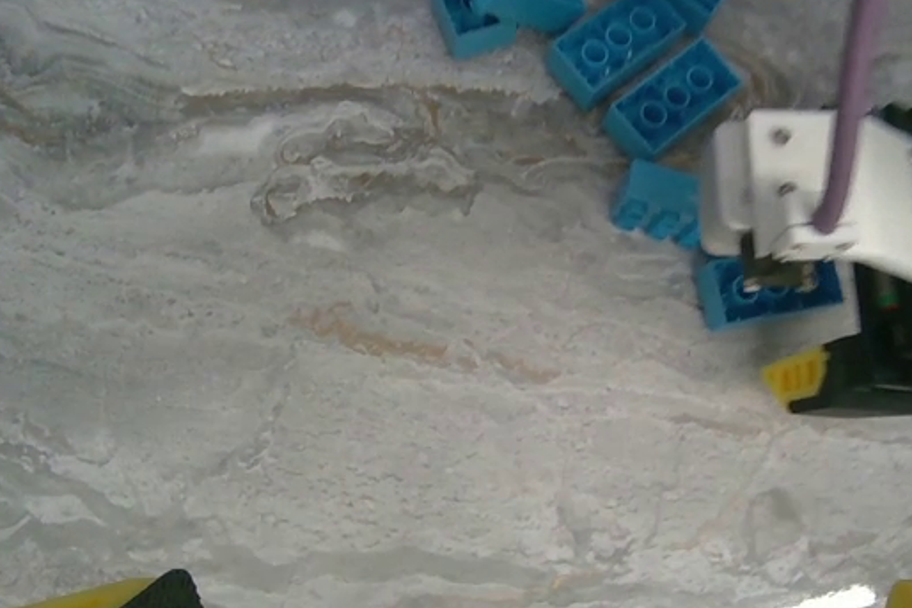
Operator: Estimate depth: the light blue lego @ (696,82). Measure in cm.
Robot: Depth: 34.9 centimeters.
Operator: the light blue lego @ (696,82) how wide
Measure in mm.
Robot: I'd say 33 millimeters.
